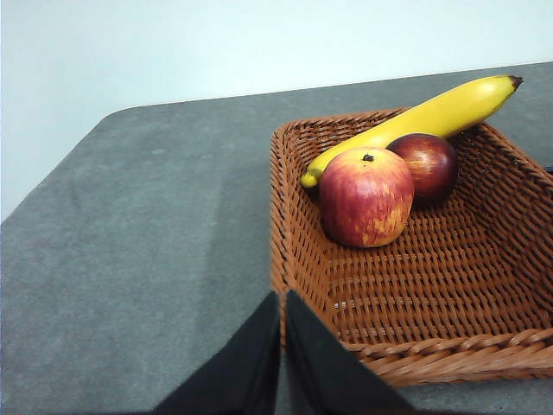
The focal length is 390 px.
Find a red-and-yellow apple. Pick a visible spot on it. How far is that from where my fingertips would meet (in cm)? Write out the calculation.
Where the fingertips would meet: at (286, 302), depth ≈ 12.3 cm
Red-and-yellow apple: at (365, 186), depth ≈ 26.6 cm
Ahead = object depth − fingertip depth = 26.6 − 12.3 = 14.3 cm
Right of the fingertips ≈ 5.5 cm
Down from the fingertips ≈ -4.4 cm
Total distance = √(ahead² + right² + down²) = √(14.3² + 5.5² + (-4.4)²) = 15.9 cm
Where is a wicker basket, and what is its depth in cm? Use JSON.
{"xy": [448, 303], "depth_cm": 25.5}
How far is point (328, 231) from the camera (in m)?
0.31
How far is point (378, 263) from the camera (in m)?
0.29
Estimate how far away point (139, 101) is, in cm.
69.9
